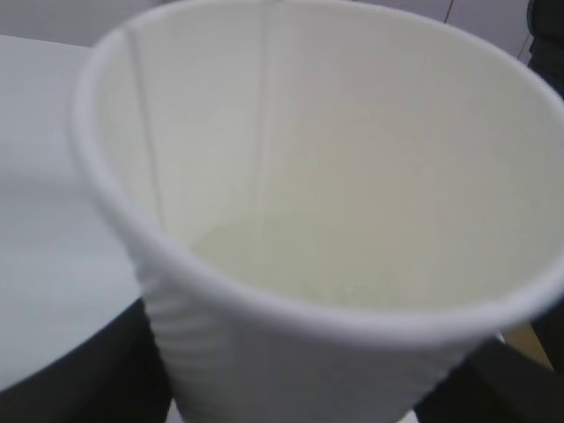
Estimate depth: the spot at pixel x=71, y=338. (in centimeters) Estimated at 20.7 centimeters.
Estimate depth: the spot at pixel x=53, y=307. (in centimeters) Estimated at 21.7 centimeters.
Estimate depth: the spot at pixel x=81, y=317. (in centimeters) Estimated at 21.6 centimeters.
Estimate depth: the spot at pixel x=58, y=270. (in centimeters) Estimated at 23.9 centimeters.
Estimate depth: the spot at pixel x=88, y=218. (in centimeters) Estimated at 27.8 centimeters.
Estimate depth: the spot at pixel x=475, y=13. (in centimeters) Estimated at 103.0 centimeters.
